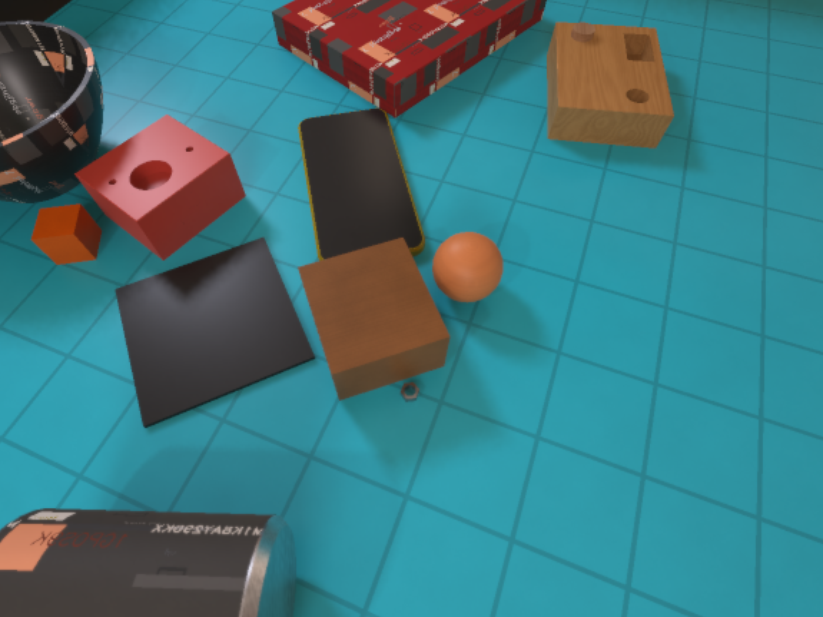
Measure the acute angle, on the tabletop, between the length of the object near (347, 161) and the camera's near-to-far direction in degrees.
15°

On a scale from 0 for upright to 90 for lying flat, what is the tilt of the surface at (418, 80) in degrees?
1°

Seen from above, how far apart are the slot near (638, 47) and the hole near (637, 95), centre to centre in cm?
6.5 cm

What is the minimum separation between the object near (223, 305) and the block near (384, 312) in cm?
0.6 cm

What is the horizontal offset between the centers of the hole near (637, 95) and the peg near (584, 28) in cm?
8.4 cm

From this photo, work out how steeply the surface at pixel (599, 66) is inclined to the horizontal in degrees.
0°

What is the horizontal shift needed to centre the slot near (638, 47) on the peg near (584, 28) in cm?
4.6 cm

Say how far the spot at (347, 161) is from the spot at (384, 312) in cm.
15.8 cm

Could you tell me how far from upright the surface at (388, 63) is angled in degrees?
90°

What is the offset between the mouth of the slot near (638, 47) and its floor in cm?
1.7 cm

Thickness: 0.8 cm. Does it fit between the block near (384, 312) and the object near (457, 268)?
yes

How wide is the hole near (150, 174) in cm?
2.8 cm

